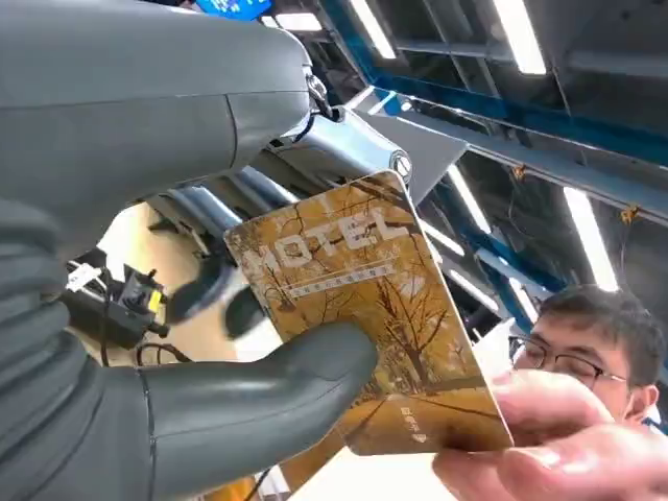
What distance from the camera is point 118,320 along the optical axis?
59.0cm

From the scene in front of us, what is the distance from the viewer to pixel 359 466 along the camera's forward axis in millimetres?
402

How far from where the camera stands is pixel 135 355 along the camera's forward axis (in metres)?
0.615

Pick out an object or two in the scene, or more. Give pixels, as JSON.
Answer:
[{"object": "card", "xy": [374, 325]}]

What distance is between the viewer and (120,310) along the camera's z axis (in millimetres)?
589
